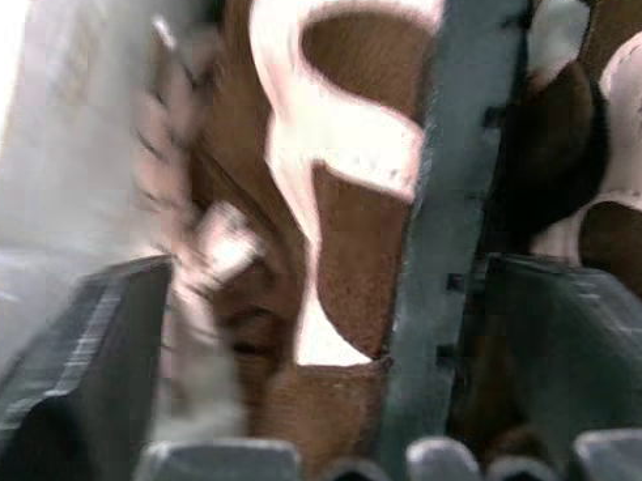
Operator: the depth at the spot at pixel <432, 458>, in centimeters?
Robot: around 6.0 cm
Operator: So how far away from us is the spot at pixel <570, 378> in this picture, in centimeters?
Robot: around 7.8 cm
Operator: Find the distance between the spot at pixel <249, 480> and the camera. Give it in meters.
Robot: around 0.053 m
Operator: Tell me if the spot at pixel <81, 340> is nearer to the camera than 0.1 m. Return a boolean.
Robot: true
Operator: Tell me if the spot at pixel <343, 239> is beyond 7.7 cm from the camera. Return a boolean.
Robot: true
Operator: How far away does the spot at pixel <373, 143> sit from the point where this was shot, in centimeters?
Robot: around 9.6 cm
